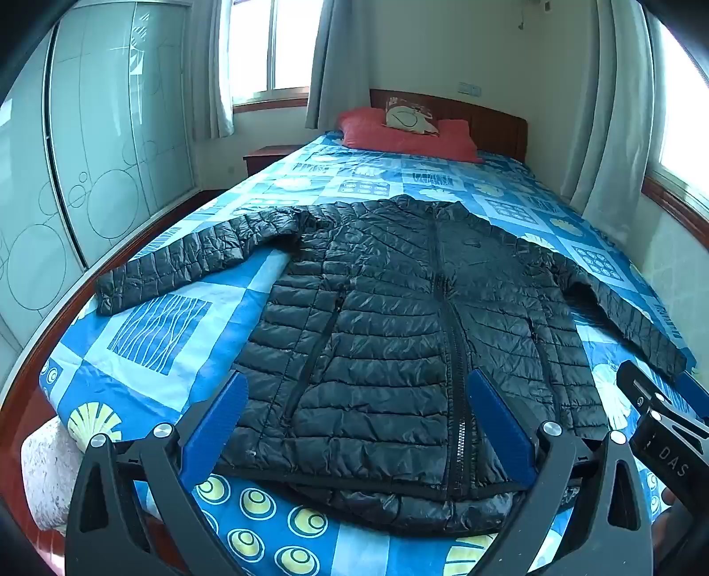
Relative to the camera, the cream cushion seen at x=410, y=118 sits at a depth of 1347 mm.
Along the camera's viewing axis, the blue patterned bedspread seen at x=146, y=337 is 326 mm out.
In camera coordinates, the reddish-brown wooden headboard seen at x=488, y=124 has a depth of 1480 mm.
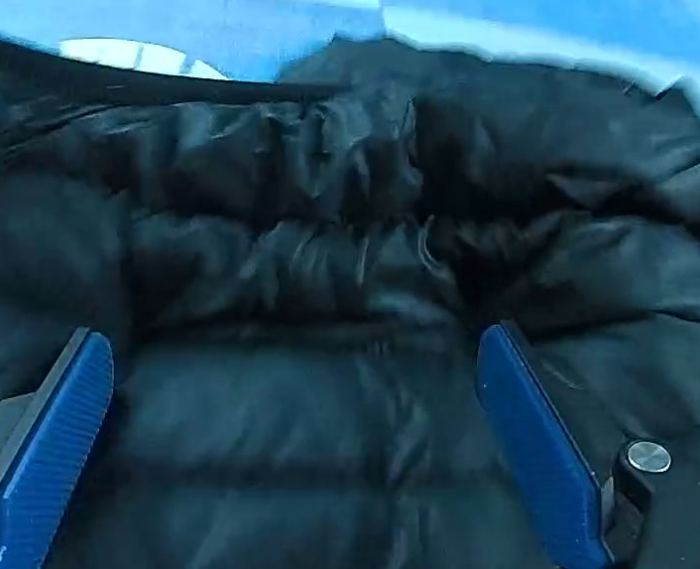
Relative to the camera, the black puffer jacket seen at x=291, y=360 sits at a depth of 157 mm.
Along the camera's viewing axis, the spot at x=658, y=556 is 60 mm out.
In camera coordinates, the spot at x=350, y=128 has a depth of 173 mm.
